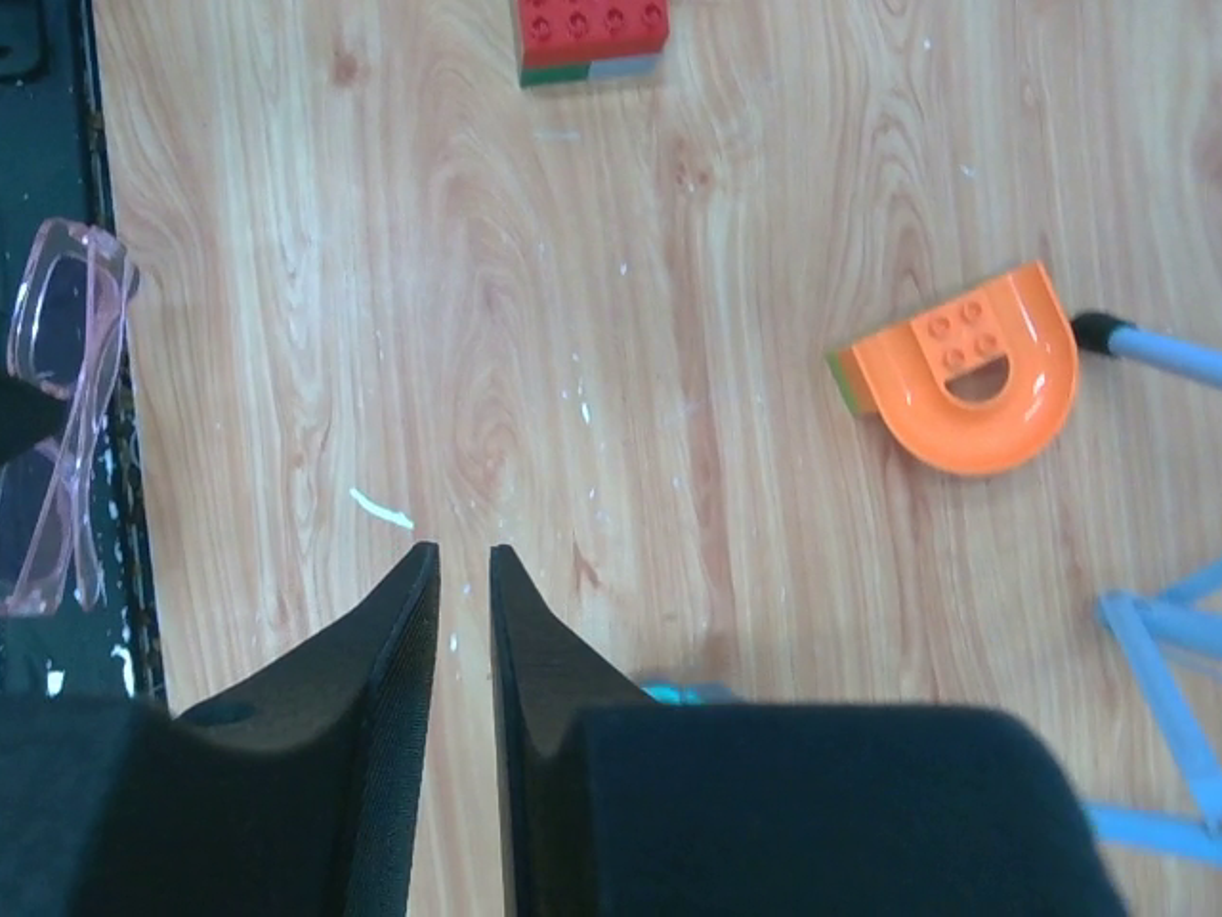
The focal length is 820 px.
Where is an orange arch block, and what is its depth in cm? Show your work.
Position in the image: (999, 323)
Edge pixels: (887, 426), (1073, 341)
Apparent size = sqrt((1073 - 887)**2 + (426 - 341)**2) = 205 px
True size ~ 9.3 cm
Depth = focal length * true size / apparent size = 820 * 9.3 / 205 = 37.2 cm
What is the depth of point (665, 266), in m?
0.392
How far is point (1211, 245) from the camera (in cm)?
39.8
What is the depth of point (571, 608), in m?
0.391
